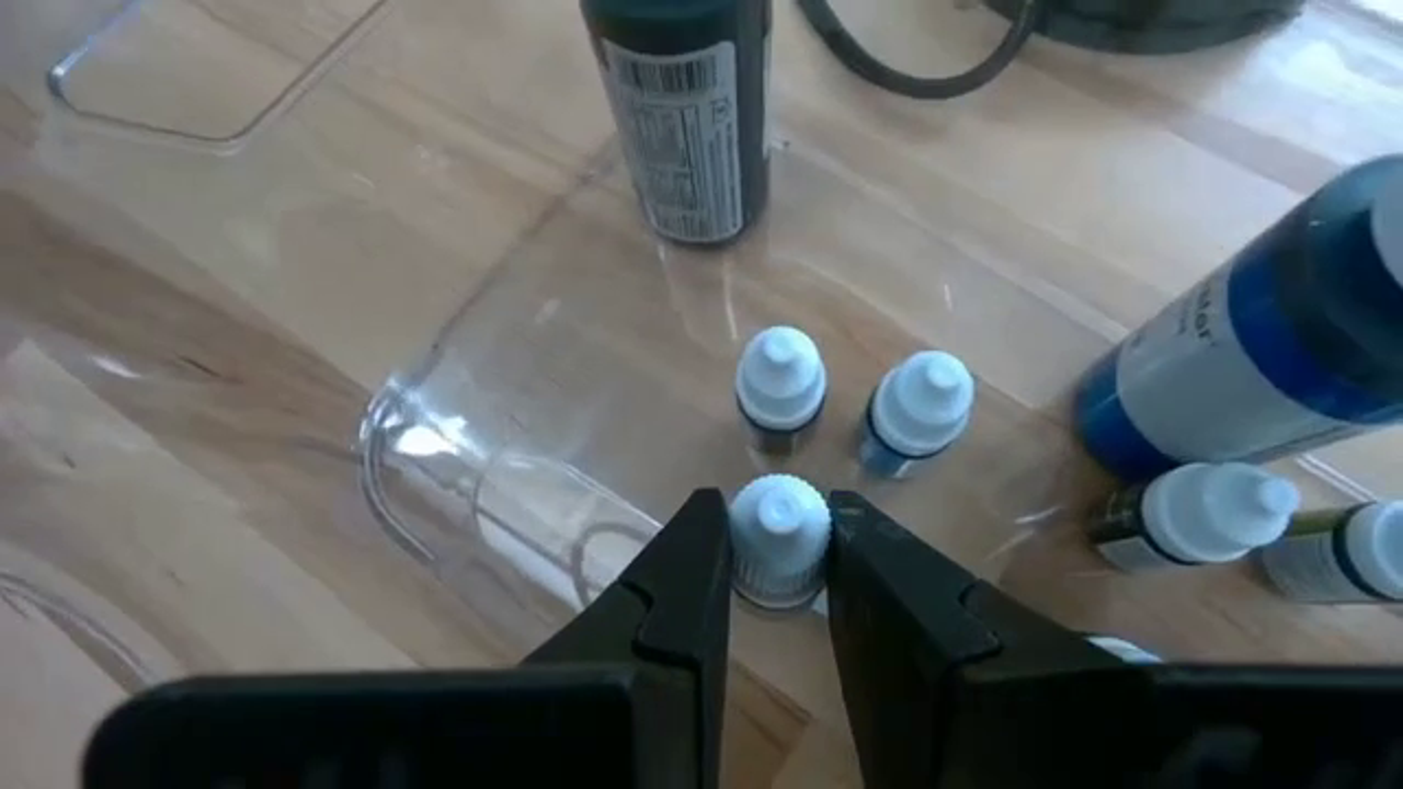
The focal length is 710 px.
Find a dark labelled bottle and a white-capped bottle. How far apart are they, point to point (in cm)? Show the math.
Dark labelled bottle: pixel (680, 47), depth ≈ 12.1 cm
White-capped bottle: pixel (1191, 518), depth ≈ 12.7 cm
Gap across the image ≈ 12.3 cm
Depth gap = 12.7 - 12.1 = 0.6 cm
Distance = √(gap across the image² + depth gap²) = √(12.3² + 0.6²) = 12.3 cm
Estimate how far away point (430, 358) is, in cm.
18.6
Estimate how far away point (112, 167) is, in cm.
20.9
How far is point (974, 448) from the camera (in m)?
0.171
